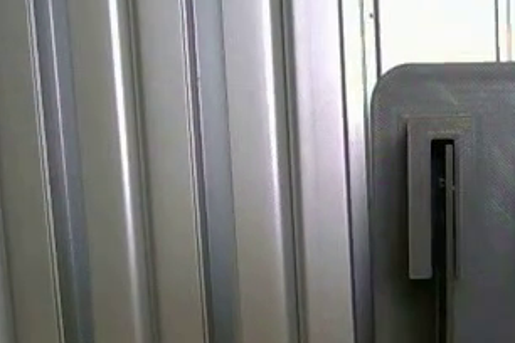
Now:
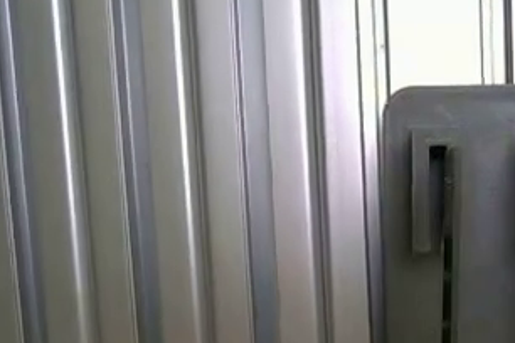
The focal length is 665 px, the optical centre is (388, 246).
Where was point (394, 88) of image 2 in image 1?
[386, 62]
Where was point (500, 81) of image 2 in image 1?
out of view
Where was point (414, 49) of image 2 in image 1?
[411, 17]
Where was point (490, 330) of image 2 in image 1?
out of view
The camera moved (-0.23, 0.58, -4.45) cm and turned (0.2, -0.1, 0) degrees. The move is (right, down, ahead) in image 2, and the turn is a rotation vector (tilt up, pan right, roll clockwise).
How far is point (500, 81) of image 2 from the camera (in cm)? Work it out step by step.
Match in image 1: out of view, so can't triangulate
Depth ≈ 21.3 cm
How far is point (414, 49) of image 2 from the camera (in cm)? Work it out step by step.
Match in image 1: (411, 17)
Lens distortion: small
Corrected for the turn = (411, 17) rotated by (-0.2, 0.1, 0) degrees = (412, 20)
Parallax in y = 20 − 49 = -29 px
Pixels from centre = 20 − 246 = -226 px
Depth = (focal length × move down − pixels from centre × move ahead) / parallax = (665 × 0.58 − (-226) × (-4.45)) / (-29) = (385.7 − 1005.7) / (-29) = -620 / (-29) = 21.4 cm
